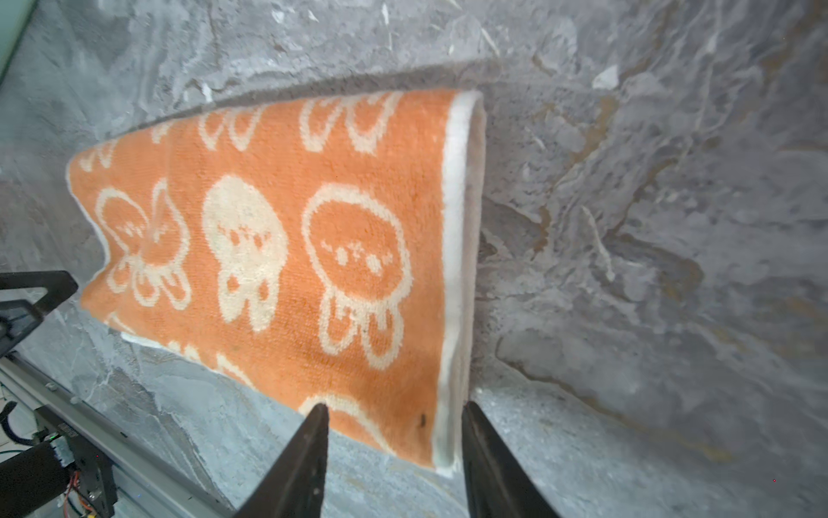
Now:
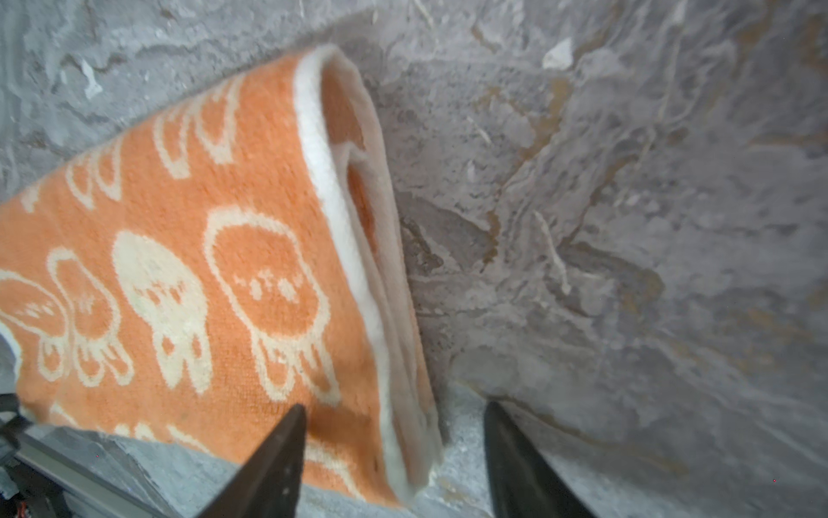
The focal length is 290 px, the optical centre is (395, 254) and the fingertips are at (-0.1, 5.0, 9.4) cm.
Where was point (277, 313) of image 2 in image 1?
[359, 279]
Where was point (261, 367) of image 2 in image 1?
[323, 321]
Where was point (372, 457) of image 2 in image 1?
[420, 414]
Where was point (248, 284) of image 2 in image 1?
[334, 250]
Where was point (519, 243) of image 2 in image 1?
[567, 234]
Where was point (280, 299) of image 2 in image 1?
[364, 269]
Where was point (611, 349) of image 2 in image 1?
[653, 333]
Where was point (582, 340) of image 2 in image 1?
[625, 324]
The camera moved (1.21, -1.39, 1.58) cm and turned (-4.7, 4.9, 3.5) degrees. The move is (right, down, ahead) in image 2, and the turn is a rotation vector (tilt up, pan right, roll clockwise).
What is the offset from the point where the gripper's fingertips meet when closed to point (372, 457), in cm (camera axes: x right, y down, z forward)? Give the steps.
Match in image 1: (420, 414)
Lens distortion: small
Without the rotation = (420, 414) rotated by (4.7, -4.9, -3.5) degrees = (403, 383)
Parallax in y = 383 − 457 = -74 px
Pixels from centre = 383 − 254 = 129 px
Depth = (focal length × move down − pixels from centre × move ahead) ÷ parallax = (290 × (-1.39) − 129 × 1.58) ÷ (-74) = (-403.1 − 203.82) ÷ (-74) = -606.92 ÷ (-74) = 8.2 cm
Right of the camera ≈ -0.6 cm
Down from the camera ≈ 5.4 cm
Offset = (right, down, depth) − fingertips = (-0.6, 5.4, 8.2) − (-0.1, 5.0, 9.4) = (-0.5, 0.4, -1.2) cm
Is that point where the fingertips would close? yes
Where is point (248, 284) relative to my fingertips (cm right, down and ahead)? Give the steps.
Match in image 1: (334, 250)
Lens distortion: small
Without the rotation = (334, 250) rotated by (4.7, -4.9, -3.5) degrees = (306, 230)
Parallax in x = 306 − 248 = 58 px
Pixels from centre = 306 − 395 = -89 px
Depth = (focal length × move right − pixels from centre × move ahead) ÷ parallax = (290 × 1.21 − (-89) × 1.58) ÷ 58 = (350.9 − (-140.62)) ÷ 58 = 491.52 ÷ 58 = 8.5 cm
Right of the camera = (x − centre x) × depth ÷ focal length = (248 − 395) × 8.5 ÷ 290 = -4.3 cm
Down from the camera = (y − centre y) × depth ÷ focal length = (284 − 254) × 8.5 ÷ 290 = 0.9 cm
Offset = (right, down, depth) − fingertips = (-4.3, 0.9, 8.5) − (-0.1, 5.0, 9.4) = (-4.2, -4.1, -0.9) cm
Is that point where the fingertips would close? no
